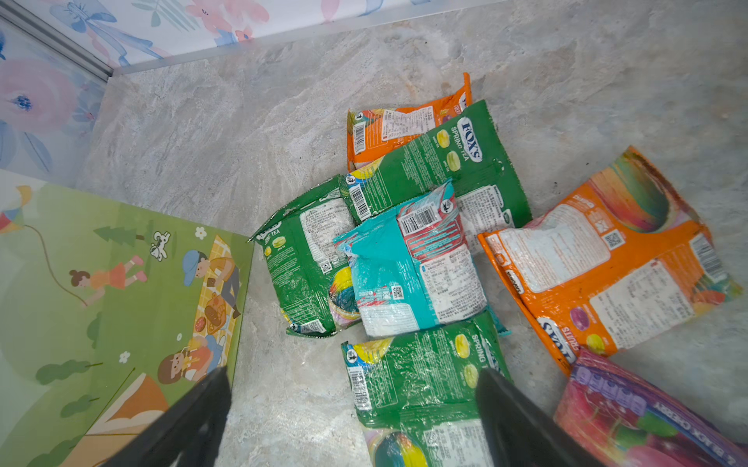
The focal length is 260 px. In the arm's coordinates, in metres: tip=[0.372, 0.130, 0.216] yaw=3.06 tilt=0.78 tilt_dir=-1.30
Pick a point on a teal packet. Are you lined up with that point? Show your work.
Teal packet: at (413, 263)
Where the gripper would land, going straight down: (408, 335)
Gap right in the image ≈ 0.010 m
Gap up in the image ≈ 0.060 m
Image right, in the arm's axes = (cos(yaw), sin(yaw)) = (cos(3.06), sin(3.06)) = (-0.997, 0.082)
Image up, in the arm's axes = (-sin(yaw), cos(yaw)) = (-0.082, -0.997)
Move = gap right × image right + gap up × image up = 0.010 × (-0.997, 0.082) + 0.060 × (-0.082, -0.997) = (-0.015, -0.059) m
Target = tip + move = (0.372, 0.130) + (-0.015, -0.059) = (0.357, 0.071) m
Length of the move = √((-0.015)² + (-0.059)²) = 0.061 m
Lined up (within 0.02 m)? 0.061 ≥ 0.02, so no
